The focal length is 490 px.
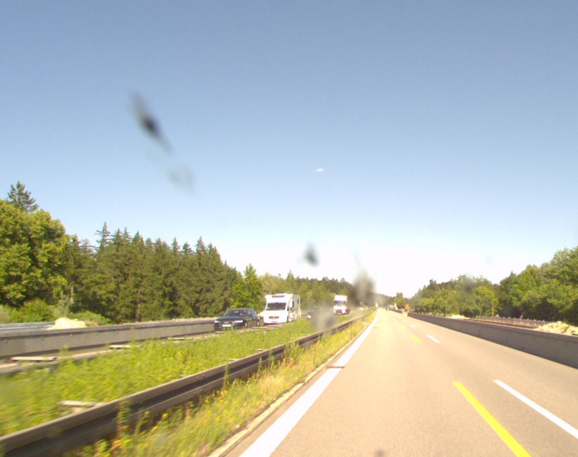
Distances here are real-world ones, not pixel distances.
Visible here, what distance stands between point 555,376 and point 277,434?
6.90 metres

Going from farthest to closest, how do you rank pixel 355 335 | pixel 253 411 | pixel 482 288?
pixel 482 288, pixel 355 335, pixel 253 411

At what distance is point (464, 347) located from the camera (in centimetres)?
1739

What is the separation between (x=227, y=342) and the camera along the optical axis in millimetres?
10129

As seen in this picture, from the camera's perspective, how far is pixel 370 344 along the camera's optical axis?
20.4m

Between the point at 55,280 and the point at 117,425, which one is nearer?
the point at 117,425

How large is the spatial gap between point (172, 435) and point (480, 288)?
6502cm

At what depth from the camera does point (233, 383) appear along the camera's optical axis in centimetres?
789

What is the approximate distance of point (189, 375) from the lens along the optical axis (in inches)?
244

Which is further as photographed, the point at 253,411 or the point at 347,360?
the point at 347,360

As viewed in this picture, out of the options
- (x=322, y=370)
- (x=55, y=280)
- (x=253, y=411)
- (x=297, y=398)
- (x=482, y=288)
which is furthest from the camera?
(x=55, y=280)

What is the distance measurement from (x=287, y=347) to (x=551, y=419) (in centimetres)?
638

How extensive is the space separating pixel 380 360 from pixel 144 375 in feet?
31.8

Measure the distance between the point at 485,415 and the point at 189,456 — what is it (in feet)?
13.2

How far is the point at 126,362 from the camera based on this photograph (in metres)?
6.02

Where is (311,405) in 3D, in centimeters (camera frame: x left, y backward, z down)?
(-37, -758, 276)

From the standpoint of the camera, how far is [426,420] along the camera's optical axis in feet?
20.2

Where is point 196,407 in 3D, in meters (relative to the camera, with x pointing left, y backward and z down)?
(1.06, -5.90, 2.09)

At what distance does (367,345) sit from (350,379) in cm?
1036

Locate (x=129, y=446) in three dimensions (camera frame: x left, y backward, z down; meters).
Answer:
(1.37, -4.46, 1.91)

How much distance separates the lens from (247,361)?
28.1ft

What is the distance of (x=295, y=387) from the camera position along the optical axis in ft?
30.6

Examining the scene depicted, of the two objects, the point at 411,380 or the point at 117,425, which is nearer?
the point at 117,425
